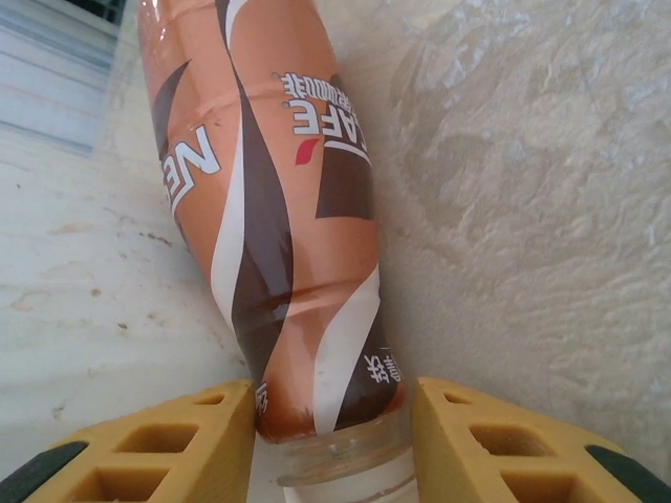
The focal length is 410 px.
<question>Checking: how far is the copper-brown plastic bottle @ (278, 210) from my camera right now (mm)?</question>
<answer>91 millimetres</answer>
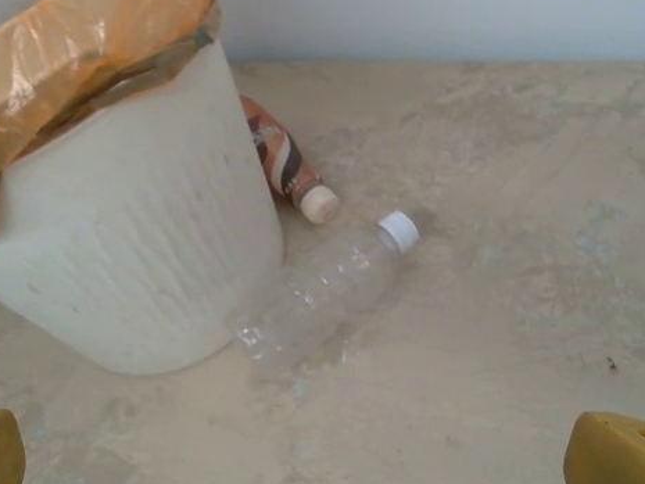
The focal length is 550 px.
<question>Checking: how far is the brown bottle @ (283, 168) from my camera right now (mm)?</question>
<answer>503 millimetres</answer>
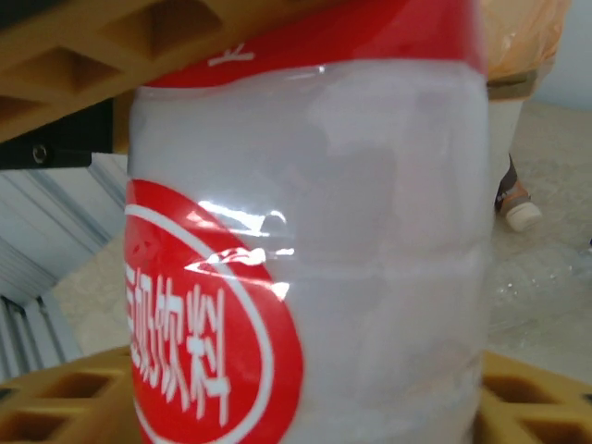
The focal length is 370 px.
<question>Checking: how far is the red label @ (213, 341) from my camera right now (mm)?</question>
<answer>53 millimetres</answer>
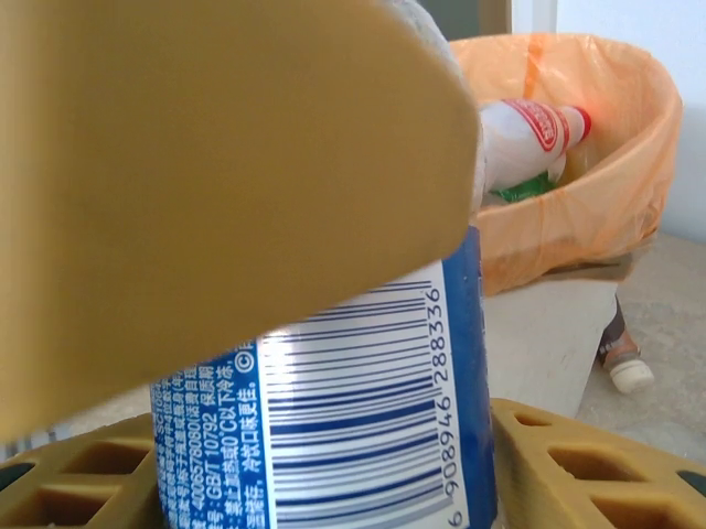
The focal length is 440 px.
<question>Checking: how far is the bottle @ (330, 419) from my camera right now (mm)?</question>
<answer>50 millimetres</answer>
